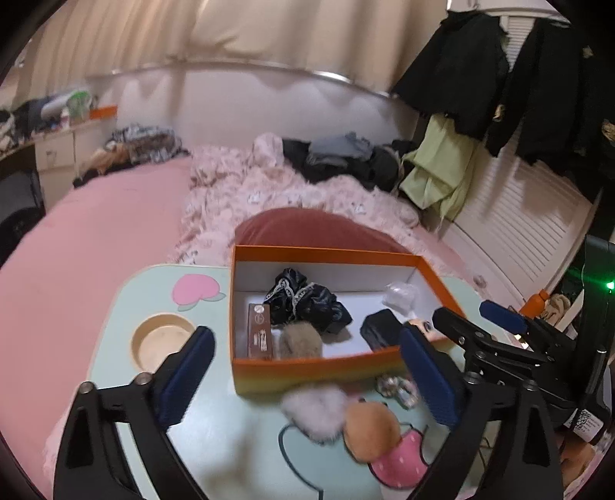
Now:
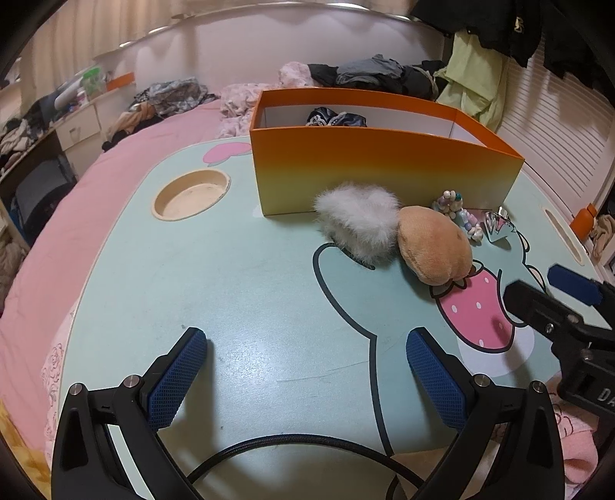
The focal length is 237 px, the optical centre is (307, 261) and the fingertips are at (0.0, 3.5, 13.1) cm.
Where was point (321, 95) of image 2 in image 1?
[291, 253]
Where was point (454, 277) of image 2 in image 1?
[382, 454]
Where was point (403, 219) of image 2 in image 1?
[348, 420]
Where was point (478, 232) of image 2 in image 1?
[413, 401]
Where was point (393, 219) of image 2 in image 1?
[341, 419]
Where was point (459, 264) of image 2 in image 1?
[386, 449]
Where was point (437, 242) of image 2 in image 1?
[371, 440]
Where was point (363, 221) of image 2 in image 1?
[318, 426]
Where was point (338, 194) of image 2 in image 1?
[300, 398]
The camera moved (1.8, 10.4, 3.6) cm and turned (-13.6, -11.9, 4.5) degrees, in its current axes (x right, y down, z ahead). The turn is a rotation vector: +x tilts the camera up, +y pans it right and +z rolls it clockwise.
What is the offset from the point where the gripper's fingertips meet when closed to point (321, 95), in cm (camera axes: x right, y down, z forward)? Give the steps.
Same point in image 1: (291, 253)
Lens distortion: too large to triangulate
Estimated depth ≈ 19.9 cm
Right of the camera ≈ 1.4 cm
Down from the camera ≈ -17.0 cm
Offset = (right, down, depth) - fingertips = (1.4, -17.0, 19.9) - (0.0, 3.5, 13.1) = (1.4, -20.5, 6.8) cm
Between the fingers? no
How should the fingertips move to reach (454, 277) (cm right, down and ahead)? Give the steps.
Same point in image 1: (382, 454)
Lens distortion: too large to triangulate
Estimated depth ≈ 11.6 cm
Right of the camera ≈ 8.4 cm
Down from the camera ≈ 0.9 cm
Offset = (right, down, depth) - fingertips = (8.4, 0.9, 11.6) - (0.0, 3.5, 13.1) = (8.4, -2.6, -1.5) cm
Between the fingers? no
